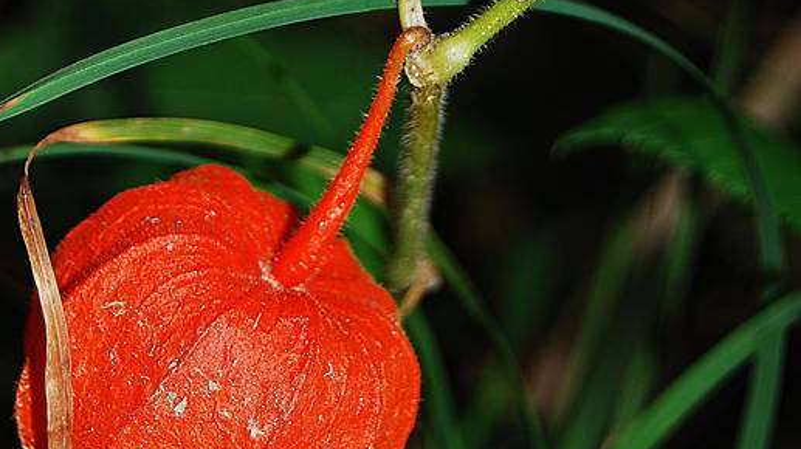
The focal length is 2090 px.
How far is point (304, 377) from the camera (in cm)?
21.7
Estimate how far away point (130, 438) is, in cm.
21.9
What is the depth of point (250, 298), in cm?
22.1
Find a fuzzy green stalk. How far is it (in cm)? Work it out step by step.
Position in the image: (415, 186)
Endpoints: (402, 296), (429, 82)
Span in the image = √((429 - 402)² + (296 - 82)²) = 216 px
True span ≈ 2.5 cm
Distance from the camera = focal length × true span / span in the image = 2090 × 2.5 / 216 = 24.2 cm
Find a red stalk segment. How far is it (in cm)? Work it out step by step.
Position in the image: (346, 177)
Endpoints: (287, 285), (420, 28)
Span in the image = √((420 - 287)² + (285 - 28)²) = 289 px
True span ≈ 3.1 cm
Distance from the camera = focal length × true span / span in the image = 2090 × 3.1 / 289 = 22.4 cm
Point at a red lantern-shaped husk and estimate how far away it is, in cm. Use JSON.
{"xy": [222, 364], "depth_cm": 21.8}
